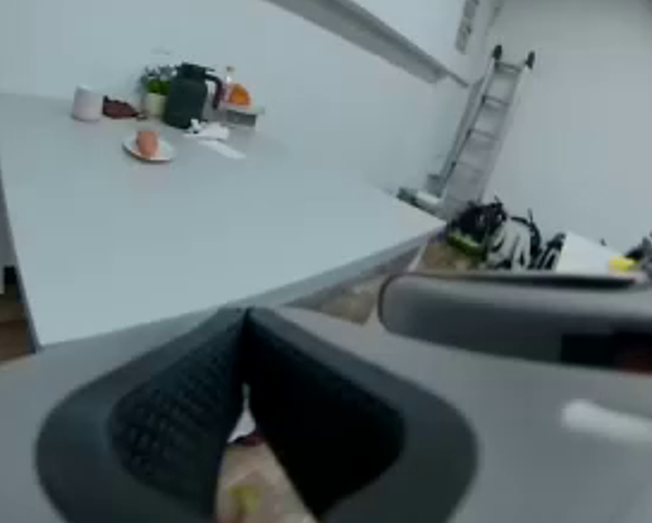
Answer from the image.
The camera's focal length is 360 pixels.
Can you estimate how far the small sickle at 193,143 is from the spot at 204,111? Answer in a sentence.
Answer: I don't see any small sickle in this image.
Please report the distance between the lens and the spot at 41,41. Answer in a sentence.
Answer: The camera sees the spot at 41,41 at a depth of 690 mm.
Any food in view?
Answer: yes
